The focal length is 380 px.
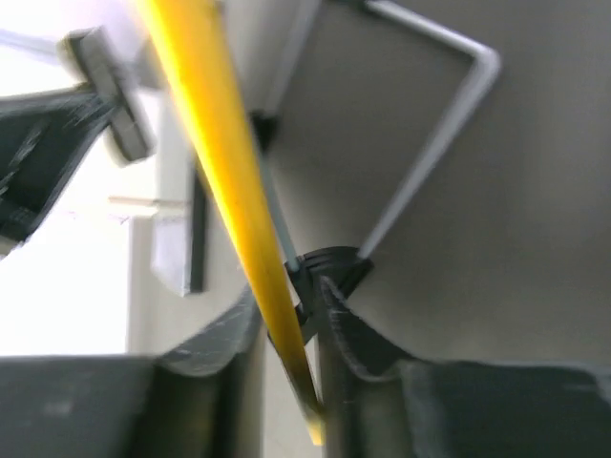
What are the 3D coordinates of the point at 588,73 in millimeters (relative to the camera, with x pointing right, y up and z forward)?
(90, 50, 118)

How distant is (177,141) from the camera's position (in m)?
0.496

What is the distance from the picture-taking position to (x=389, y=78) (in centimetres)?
18.8

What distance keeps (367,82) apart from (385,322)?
0.127 metres

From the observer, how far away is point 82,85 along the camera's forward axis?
7.89 inches

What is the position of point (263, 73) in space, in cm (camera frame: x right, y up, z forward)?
(-3.4, 12.8, 30.1)

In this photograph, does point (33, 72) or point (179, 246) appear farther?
point (33, 72)

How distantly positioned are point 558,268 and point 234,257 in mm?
272

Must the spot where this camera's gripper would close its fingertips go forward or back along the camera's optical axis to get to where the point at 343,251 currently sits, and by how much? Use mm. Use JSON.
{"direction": "forward", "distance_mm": 56}

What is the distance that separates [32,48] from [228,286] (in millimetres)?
663

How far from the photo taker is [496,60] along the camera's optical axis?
143mm

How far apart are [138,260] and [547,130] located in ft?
2.494

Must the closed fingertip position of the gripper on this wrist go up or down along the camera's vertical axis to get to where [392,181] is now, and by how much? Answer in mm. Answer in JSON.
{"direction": "up", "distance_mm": 45}

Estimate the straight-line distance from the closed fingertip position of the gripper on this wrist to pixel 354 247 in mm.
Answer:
65

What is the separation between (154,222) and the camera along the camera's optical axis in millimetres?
648

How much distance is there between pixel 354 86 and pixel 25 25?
79.7 centimetres

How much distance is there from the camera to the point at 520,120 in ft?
0.441

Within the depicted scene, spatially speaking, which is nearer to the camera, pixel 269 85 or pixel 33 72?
pixel 269 85

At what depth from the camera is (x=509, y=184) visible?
0.137m

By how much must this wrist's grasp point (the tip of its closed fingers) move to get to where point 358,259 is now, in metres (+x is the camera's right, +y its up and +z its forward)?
(0.032, 0.006, 0.049)

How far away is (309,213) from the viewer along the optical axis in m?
0.241

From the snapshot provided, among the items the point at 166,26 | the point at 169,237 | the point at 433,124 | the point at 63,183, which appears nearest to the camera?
the point at 166,26

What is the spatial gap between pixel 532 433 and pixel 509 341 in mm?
121

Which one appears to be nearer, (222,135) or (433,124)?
(222,135)

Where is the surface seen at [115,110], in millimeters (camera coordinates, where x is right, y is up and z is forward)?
(-105, 68, 206)

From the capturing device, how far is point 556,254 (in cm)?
12.4

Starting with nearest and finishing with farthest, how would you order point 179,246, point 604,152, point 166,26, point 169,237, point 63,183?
point 166,26 → point 604,152 → point 63,183 → point 179,246 → point 169,237
